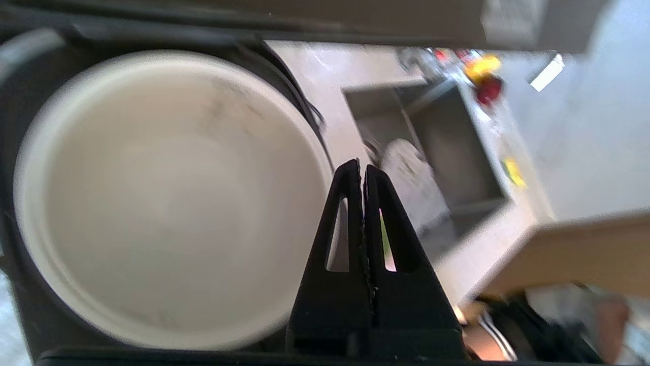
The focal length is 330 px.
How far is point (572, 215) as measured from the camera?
0.915 meters

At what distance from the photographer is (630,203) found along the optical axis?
2.667 ft
